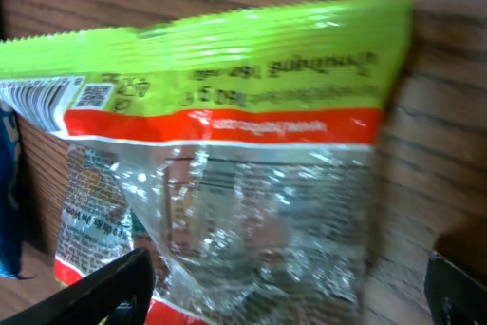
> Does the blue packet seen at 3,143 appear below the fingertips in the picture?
No.
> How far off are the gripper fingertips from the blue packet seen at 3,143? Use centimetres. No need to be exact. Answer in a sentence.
The blue packet seen at 3,143 lies roughly 18 cm from the fingertips.
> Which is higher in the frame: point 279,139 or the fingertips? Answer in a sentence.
In the frame, point 279,139 appears higher than the fingertips.
